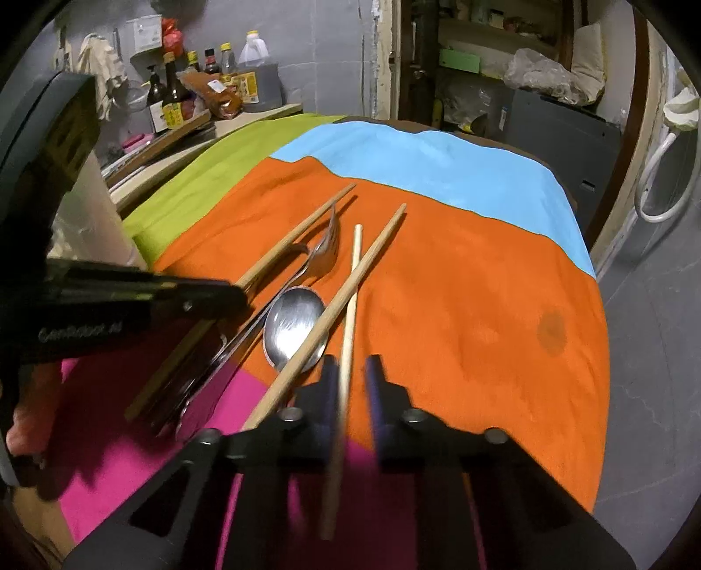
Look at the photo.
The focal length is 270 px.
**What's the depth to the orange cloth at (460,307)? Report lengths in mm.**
The orange cloth at (460,307) sits about 145 mm away.

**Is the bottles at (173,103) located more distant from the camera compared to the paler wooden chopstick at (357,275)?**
yes

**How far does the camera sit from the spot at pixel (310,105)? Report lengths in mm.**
The spot at pixel (310,105) sits about 608 mm away.

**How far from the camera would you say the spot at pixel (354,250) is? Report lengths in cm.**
Close to 17.5 cm.

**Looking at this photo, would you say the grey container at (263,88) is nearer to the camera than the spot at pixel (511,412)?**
no

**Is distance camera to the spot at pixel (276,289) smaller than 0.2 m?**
yes

